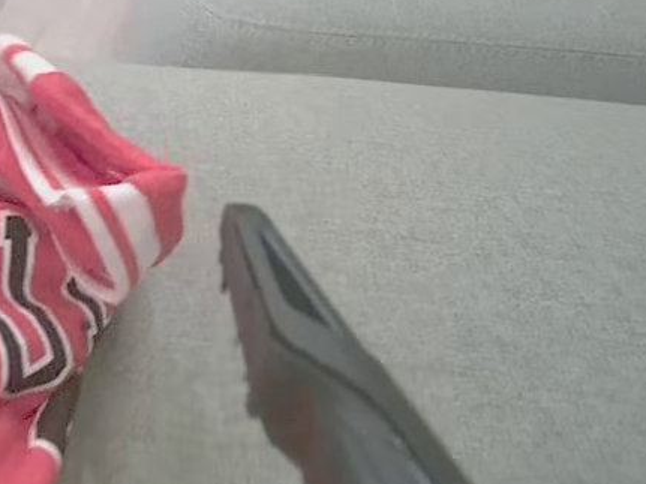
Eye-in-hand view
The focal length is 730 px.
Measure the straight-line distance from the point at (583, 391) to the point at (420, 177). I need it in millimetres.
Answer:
113
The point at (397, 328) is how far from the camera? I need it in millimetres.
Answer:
263
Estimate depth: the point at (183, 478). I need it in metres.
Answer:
0.203
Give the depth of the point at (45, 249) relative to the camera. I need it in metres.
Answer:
0.200
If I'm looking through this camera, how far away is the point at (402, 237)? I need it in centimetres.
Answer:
30.0
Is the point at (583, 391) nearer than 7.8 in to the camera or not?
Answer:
no
